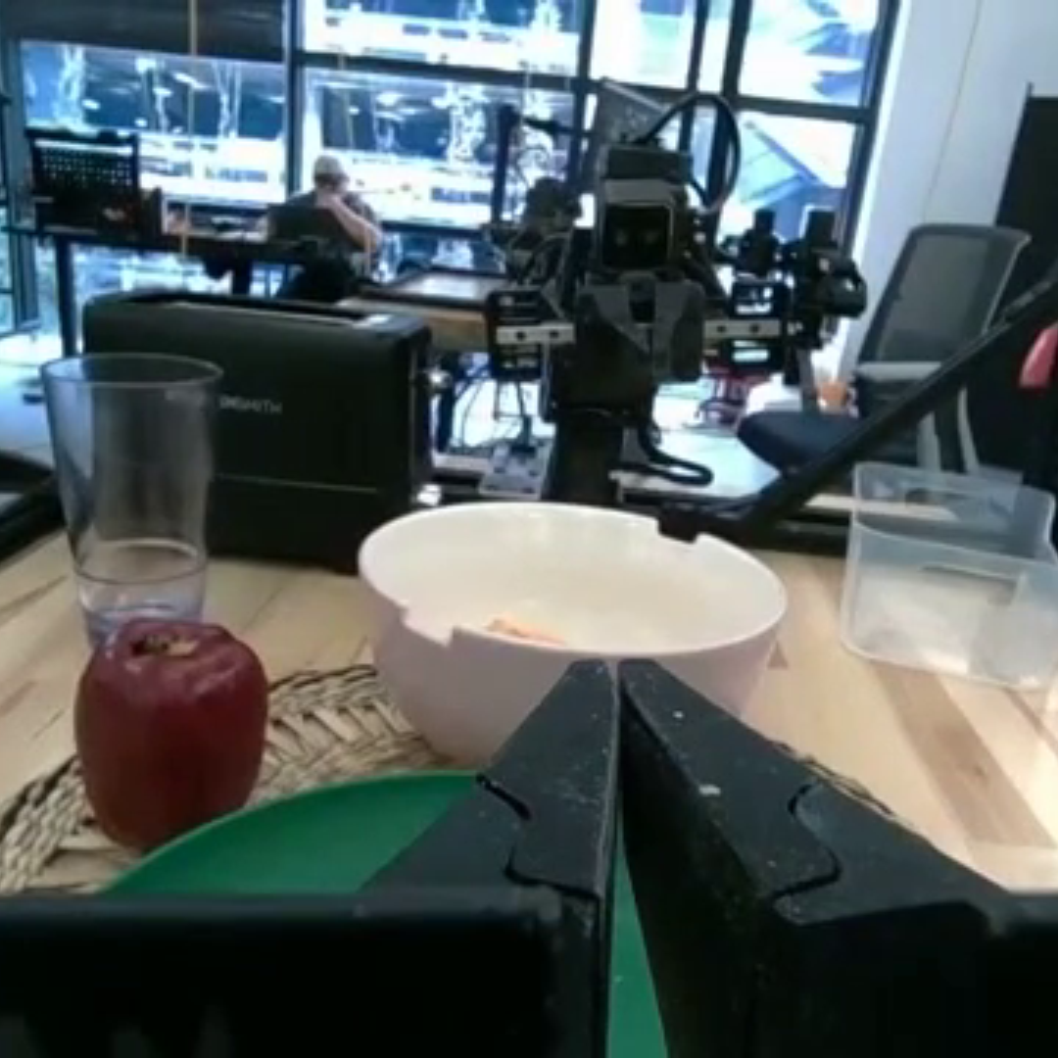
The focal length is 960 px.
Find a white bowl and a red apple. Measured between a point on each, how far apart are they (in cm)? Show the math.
White bowl: pixel (559, 568), depth: about 49.8 cm
Red apple: pixel (174, 686), depth: about 32.3 cm
Offset across the image: about 14.1 cm
Depth offset = 49.8 - 32.3 = 17.5 cm
Distance = sqrt(offset across the image^2 + depth offset^2) = sqrt(14.1^2 + 17.5^2) = 22.5 cm
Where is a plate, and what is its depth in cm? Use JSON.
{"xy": [312, 841], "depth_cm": 32.2}
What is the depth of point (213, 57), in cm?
427.2
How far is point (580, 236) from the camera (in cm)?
61.3
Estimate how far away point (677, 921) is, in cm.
7.9
